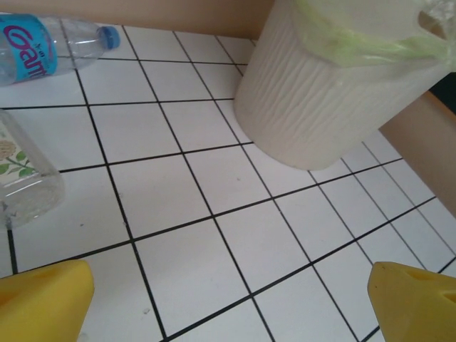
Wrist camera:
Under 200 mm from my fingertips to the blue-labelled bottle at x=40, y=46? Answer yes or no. no
